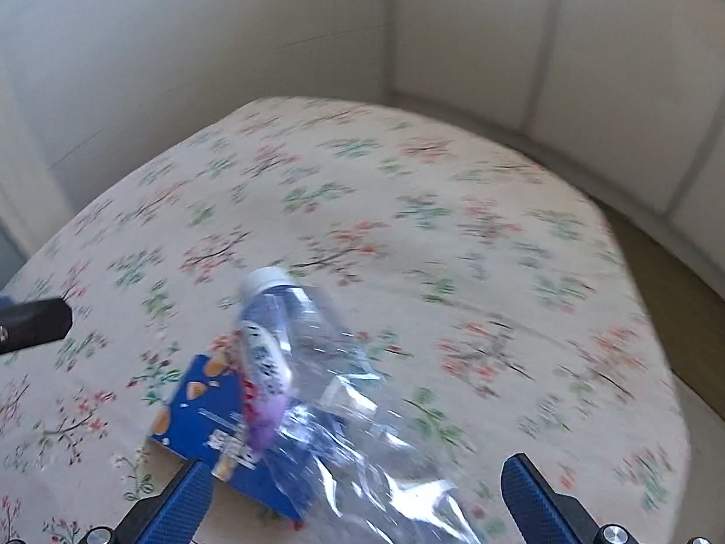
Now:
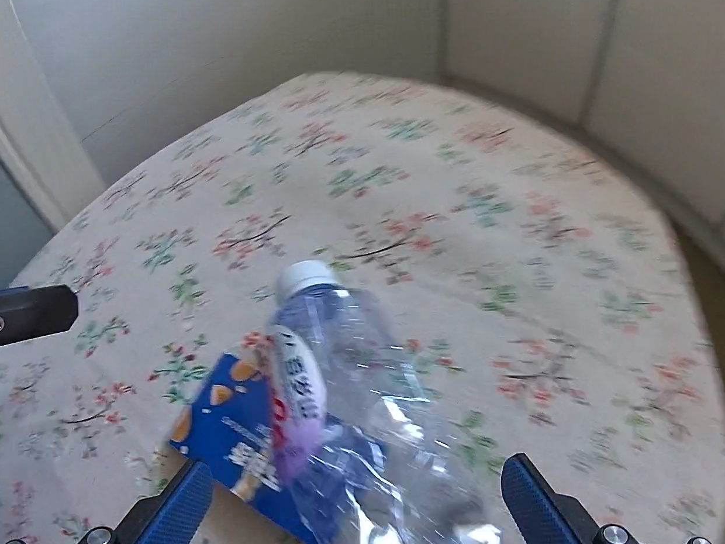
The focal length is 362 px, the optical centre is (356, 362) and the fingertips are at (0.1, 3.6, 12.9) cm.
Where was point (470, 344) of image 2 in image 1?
[416, 332]
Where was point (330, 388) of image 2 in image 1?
[292, 371]
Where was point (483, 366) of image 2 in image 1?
[428, 349]
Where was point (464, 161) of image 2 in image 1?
[405, 173]
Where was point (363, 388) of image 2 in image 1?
[319, 369]
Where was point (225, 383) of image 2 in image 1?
[199, 380]
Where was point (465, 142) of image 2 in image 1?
[407, 155]
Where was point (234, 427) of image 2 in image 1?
[210, 417]
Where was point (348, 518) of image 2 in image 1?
[316, 483]
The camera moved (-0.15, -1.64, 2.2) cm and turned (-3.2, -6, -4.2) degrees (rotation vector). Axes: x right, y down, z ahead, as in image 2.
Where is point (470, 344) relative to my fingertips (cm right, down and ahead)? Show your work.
Same point in image 1: (416, 332)
Lens distortion: small
With the camera's turn undone = (416, 332) rotated by (3.2, 6, 4.2) degrees = (459, 317)
Parallax in y = 317 - 344 = -27 px
Pixels from centre = 317 - 362 = -45 px
Depth = (focal length · move down - pixels from centre · move ahead) / parallax = (362 · (-1.64) - (-45) · 2.2) / (-27) = (-593.68 - (-99)) / (-27) = -494.68 / (-27) = 18.3 cm
Right of the camera ≈ 6.0 cm
Down from the camera ≈ -0.9 cm
Offset = (right, down, depth) - fingertips = (6.0, -0.9, 18.3) - (0.1, 3.6, 12.9) = (5.9, -4.5, 5.4) cm
Between the fingers? no
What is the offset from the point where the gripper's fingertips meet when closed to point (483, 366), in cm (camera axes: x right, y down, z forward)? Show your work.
Same point in image 1: (428, 349)
Lens distortion: small
With the camera's turn undone = (428, 349) rotated by (3.2, 6, 4.2) degrees = (470, 335)
Parallax in y = 335 - 366 = -31 px
Pixels from centre = 335 - 362 = -27 px
Depth = (focal length · move down - pixels from centre · move ahead) / parallax = (362 · (-1.64) - (-27) · 2.2) / (-31) = (-593.68 - (-59.4)) / (-31) = -534.28 / (-31) = 17.2 cm
Right of the camera ≈ 6.3 cm
Down from the camera ≈ 0.2 cm
Offset = (right, down, depth) - fingertips = (6.3, 0.2, 17.2) - (0.1, 3.6, 12.9) = (6.2, -3.4, 4.3) cm
Between the fingers? no
